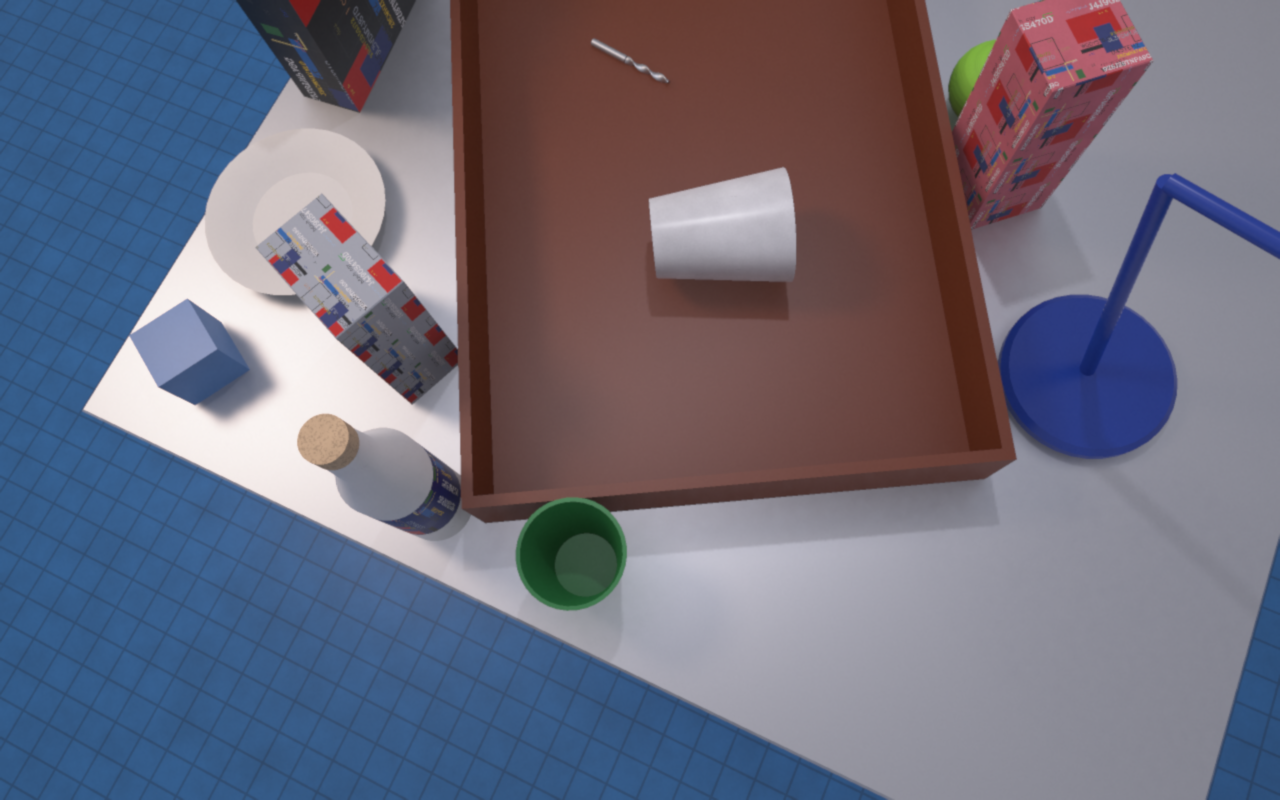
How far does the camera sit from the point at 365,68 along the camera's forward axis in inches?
32.41

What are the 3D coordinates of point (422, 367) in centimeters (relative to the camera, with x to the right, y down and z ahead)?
(-17.4, -2.6, 71.9)

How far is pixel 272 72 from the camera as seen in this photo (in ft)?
6.011

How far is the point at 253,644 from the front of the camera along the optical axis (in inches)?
59.74

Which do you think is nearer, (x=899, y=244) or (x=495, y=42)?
(x=899, y=244)

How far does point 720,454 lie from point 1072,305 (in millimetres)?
309

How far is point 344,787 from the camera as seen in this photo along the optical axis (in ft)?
4.742

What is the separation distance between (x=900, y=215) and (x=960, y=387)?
161 millimetres

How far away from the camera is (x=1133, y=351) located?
2.331 ft

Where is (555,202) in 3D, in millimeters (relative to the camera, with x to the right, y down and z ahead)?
(-75, -176, 797)

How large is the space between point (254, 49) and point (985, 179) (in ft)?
5.453

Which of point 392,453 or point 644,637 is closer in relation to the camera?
point 392,453

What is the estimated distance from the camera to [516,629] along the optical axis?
149.6 centimetres

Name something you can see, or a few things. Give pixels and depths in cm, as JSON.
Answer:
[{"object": "block", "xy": [189, 352], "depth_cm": 72.3}, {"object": "plate", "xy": [282, 192], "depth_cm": 81.7}]

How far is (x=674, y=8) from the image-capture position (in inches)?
33.25

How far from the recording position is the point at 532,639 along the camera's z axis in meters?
1.490

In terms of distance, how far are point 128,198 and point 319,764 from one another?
115.0 centimetres

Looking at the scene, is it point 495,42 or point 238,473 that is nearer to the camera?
point 238,473
